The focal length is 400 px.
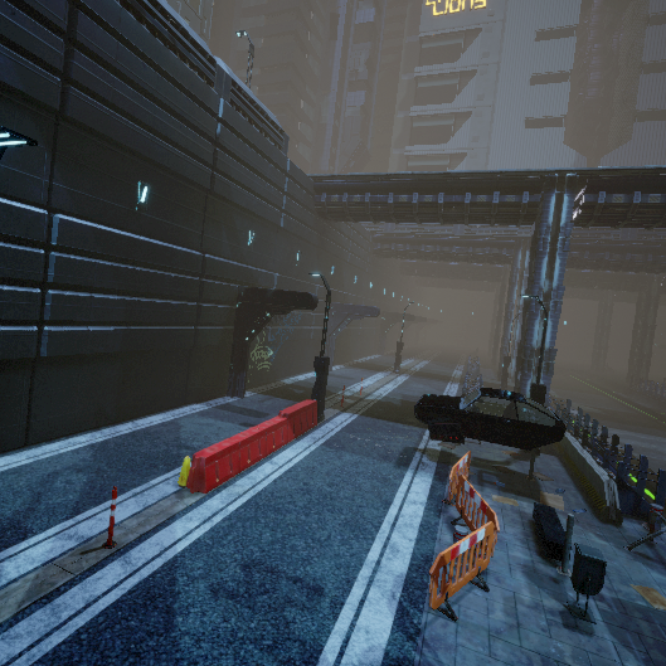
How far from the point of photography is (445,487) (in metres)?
11.0

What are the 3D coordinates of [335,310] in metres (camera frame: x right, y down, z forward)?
(0.08, -1.67, 28.81)

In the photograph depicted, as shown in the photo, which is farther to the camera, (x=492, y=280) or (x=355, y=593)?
(x=492, y=280)

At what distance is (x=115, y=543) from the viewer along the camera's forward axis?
21.7 ft

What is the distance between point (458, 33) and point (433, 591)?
7428 centimetres

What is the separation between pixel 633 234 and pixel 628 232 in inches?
14.7

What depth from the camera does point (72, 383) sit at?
10738mm

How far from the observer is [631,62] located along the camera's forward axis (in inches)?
2235

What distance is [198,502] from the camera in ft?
27.6

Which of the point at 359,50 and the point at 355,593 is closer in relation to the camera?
the point at 355,593

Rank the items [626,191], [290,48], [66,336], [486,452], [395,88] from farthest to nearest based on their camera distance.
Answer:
[395,88]
[290,48]
[626,191]
[486,452]
[66,336]

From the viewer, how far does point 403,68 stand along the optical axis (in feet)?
213

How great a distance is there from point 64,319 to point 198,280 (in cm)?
545

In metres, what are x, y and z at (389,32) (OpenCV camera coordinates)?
(10.74, -58.32, 76.82)

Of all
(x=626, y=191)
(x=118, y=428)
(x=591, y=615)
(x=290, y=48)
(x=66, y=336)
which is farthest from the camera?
(x=290, y=48)

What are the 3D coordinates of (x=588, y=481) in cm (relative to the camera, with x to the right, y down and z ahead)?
(705, 410, 1184)

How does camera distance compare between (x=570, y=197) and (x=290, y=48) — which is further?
(x=290, y=48)

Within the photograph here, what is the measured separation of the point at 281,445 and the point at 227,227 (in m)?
9.39

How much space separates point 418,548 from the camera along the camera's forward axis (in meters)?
7.91

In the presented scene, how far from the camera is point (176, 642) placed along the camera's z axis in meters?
5.00

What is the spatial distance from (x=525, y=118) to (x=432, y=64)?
1658 centimetres

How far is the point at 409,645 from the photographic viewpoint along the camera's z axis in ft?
18.2

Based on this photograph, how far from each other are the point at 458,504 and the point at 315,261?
757 inches
